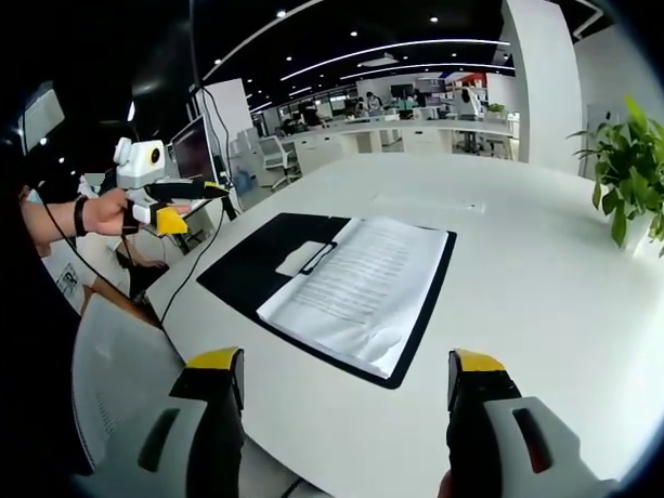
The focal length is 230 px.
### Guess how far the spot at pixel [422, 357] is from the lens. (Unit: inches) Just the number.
8.7

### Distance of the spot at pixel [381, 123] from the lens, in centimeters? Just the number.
276.6

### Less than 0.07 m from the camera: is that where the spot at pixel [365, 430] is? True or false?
False

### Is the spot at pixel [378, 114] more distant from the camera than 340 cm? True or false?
True

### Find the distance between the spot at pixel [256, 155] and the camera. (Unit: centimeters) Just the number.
346.3

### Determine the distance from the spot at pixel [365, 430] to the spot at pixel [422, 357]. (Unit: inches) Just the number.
4.0

